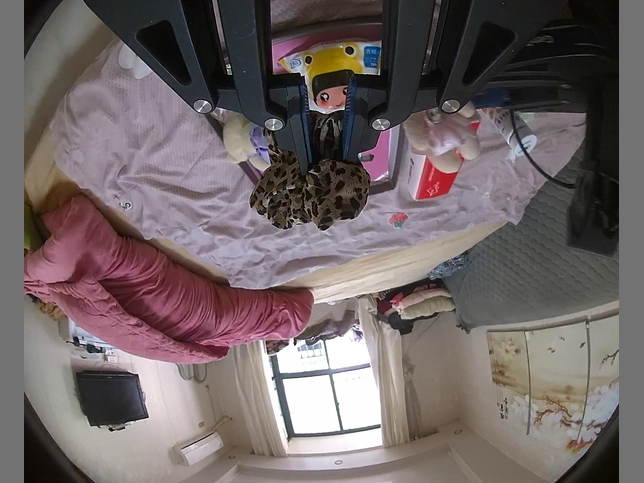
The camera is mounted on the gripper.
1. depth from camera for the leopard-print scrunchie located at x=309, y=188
0.11 metres.
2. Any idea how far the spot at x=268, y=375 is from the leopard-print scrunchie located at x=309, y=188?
3.48 metres.
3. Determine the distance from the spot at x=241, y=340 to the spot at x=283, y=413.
3.13 metres.
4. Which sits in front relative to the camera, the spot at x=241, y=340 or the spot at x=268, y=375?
The spot at x=241, y=340.
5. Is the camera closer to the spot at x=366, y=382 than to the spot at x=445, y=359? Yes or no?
No.
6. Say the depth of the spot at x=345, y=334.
2.85 metres.
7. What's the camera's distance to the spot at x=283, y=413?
2.92 metres.
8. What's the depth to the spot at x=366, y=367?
3.11 metres.
